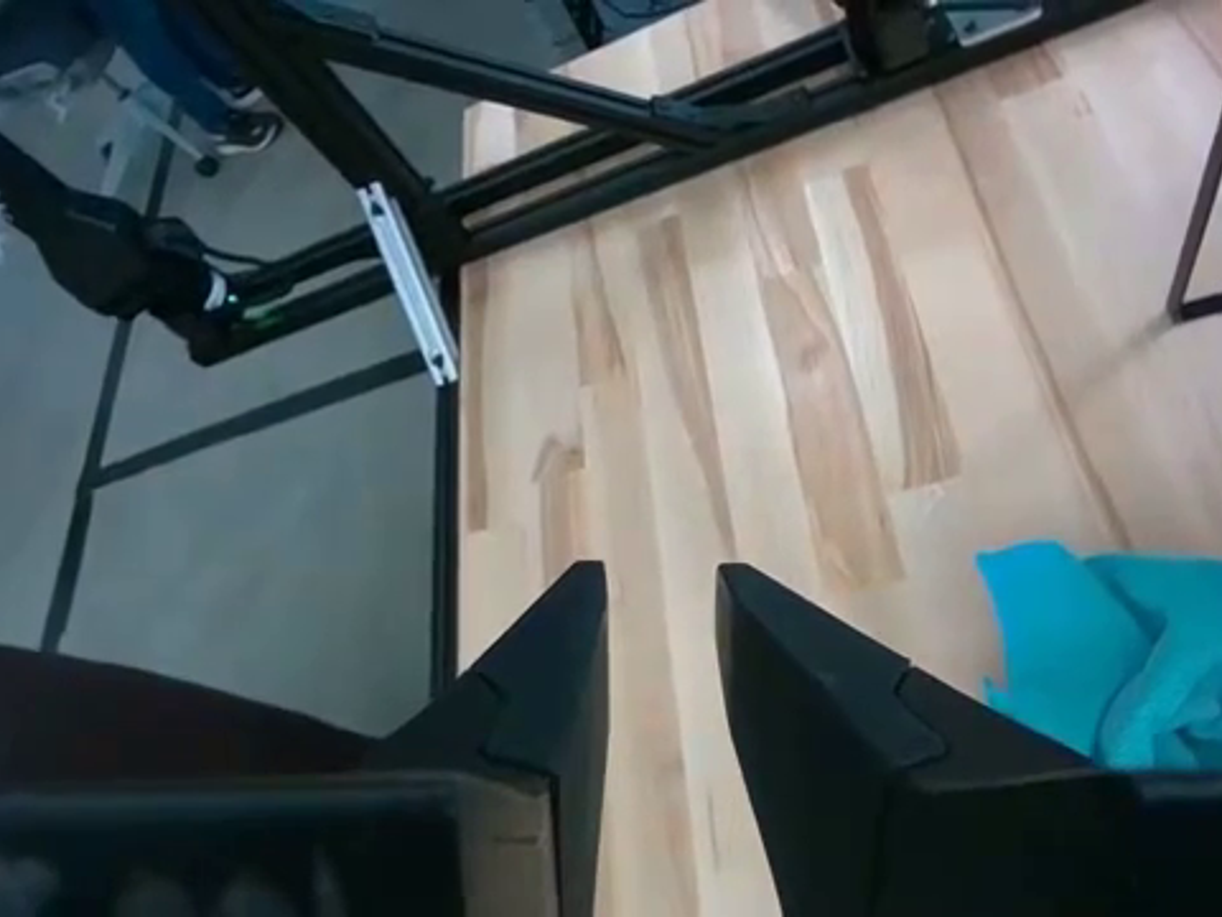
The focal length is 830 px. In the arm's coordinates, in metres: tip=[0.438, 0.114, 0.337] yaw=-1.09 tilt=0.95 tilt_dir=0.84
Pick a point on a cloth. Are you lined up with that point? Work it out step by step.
Cloth: at (1179, 668)
Spot straight below the gripper: (950, 822)
Gap right in the picture ~ 0.096 m
Gap up in the picture ~ 0.044 m
Picture right, in the arm's axes = (cos(yaw), sin(yaw)) = (cos(-1.09), sin(-1.09)) = (0.462, -0.887)
Picture up, in the arm's axes = (-sin(yaw), cos(yaw)) = (0.887, 0.462)
Move = gap right * picture right + gap up * picture up = 0.096 * (0.462, -0.887) + 0.044 * (0.887, 0.462) = (0.083, -0.065) m
Target = tip + move = (0.438, 0.114) + (0.083, -0.065) = (0.521, 0.049) m
Distance to move = sqrt(0.083**2 + (-0.065)**2) = 0.105 m
Lined up (within 0.02 m)? 0.105 >= 0.02, so no
